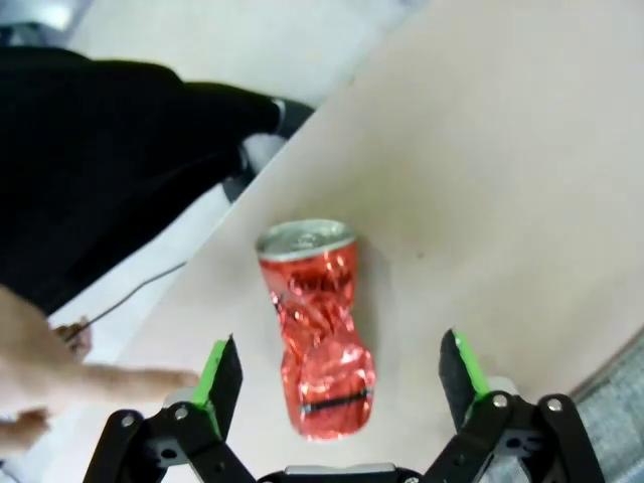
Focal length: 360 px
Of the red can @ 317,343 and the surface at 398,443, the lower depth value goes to the red can @ 317,343.
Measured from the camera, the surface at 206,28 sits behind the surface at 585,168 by 756 millimetres.
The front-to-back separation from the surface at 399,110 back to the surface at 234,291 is 51 millimetres.
